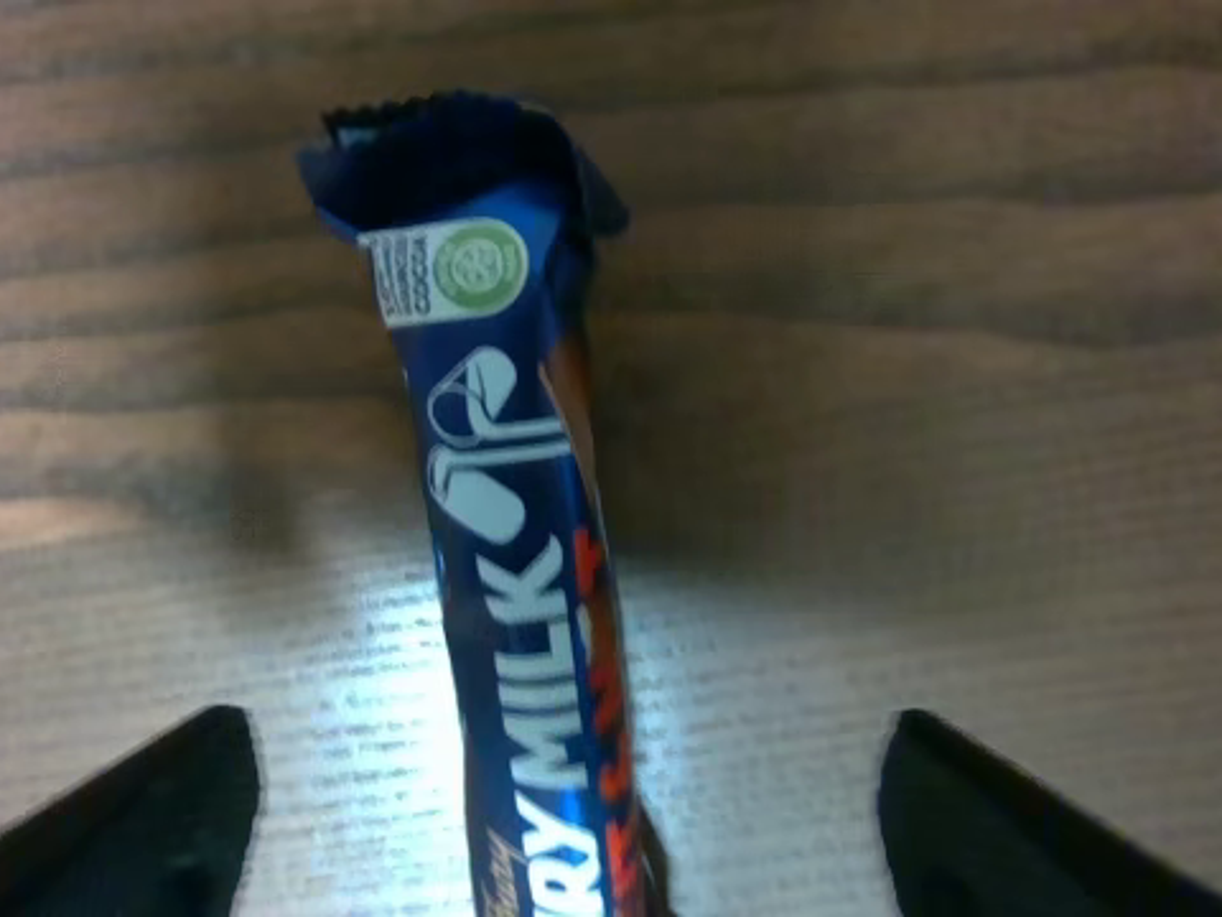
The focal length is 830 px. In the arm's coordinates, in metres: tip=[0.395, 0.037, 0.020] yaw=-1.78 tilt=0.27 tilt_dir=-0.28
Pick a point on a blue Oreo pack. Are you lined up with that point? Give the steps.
Blue Oreo pack: pixel (449, 177)
Where the gripper would land: (552, 745)
Error right in the image ≈ -0.012 m
Error up in the image ≈ 0.064 m
Image right, in the arm's axes = (cos(yaw), sin(yaw)) = (cos(-1.78), sin(-1.78)) = (-0.208, -0.978)
Image up, in the arm's axes = (-sin(yaw), cos(yaw)) = (0.978, -0.208)
Move = error right × image right + error up × image up = -0.012 × (-0.208, -0.978) + 0.064 × (0.978, -0.208) = (0.065, -0.002) m
Target = tip + move = (0.395, 0.037) + (0.065, -0.002) = (0.460, 0.035) m
Distance to move = √(0.065² + (-0.002)²) = 0.065 m
Lined up (within 0.02 m)? 0.065 ≥ 0.02, so no
